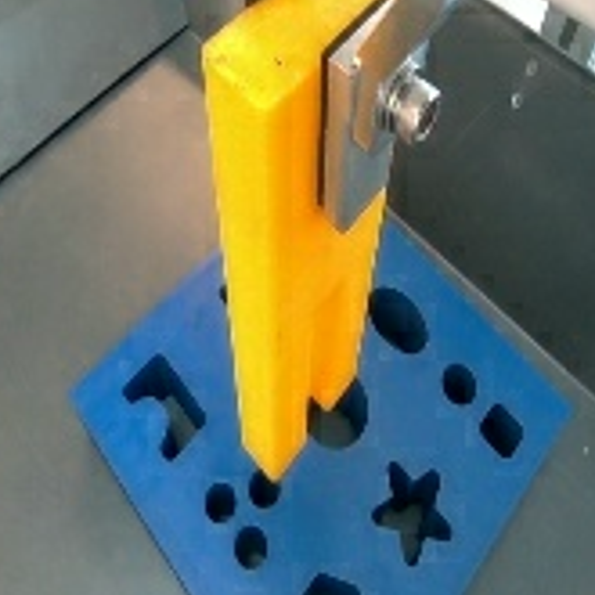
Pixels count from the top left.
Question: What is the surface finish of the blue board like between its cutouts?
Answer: Plain and smooth-looking

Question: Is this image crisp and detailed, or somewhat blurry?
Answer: Somewhat blurry and low resolution

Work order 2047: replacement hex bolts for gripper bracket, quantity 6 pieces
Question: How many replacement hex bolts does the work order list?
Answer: 6 pieces

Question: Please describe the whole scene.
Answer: A yellow gripper with a metal bracket and bolt reaches down over a blue board on a grey surface. The board has cutouts of various shapes, including a star and several round holes. A dark panel is visible at the upper right.

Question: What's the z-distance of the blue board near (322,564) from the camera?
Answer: Around 0.318 m

